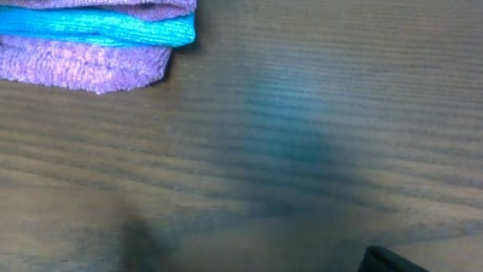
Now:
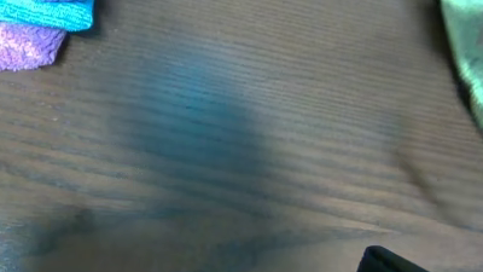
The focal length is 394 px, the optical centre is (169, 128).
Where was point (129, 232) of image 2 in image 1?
[248, 230]
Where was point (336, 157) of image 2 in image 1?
[467, 145]
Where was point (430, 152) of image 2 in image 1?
out of view
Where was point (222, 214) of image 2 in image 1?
[343, 209]
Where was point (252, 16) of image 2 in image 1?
[349, 14]
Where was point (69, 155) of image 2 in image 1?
[183, 160]
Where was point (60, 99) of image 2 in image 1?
[171, 111]
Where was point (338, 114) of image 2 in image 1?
[462, 99]
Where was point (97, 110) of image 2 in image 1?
[205, 118]
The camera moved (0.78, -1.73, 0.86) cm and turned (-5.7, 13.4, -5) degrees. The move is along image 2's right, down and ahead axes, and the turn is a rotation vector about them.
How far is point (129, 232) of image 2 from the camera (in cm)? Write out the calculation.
Same point in image 1: (248, 230)
Lens distortion: small
With the camera's turn undone = (248, 230) rotated by (5.7, -13.4, 5) degrees = (147, 190)
Shift in y = 190 - 232 = -42 px
Pixels from centre = 190 - 128 = 62 px
Depth = (focal length · move down - pixels from centre · move ahead) / shift = (394 · (-1.73) - 62 · 0.86) / (-42) = (-681.62 - 53.32) / (-42) = -734.94 / (-42) = 17.5 cm
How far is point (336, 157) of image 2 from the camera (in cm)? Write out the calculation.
Same point in image 1: (467, 145)
Lens distortion: small
With the camera's turn undone = (467, 145) rotated by (5.7, -13.4, 5) degrees = (341, 125)
Shift in y = 125 - 157 = -32 px
Pixels from centre = 125 - 128 = -3 px
Depth = (focal length · move down - pixels from centre · move ahead) / shift = (394 · (-1.73) - (-3) · 0.86) / (-32) = (-681.62 - (-2.58)) / (-32) = -679.04 / (-32) = 21.2 cm
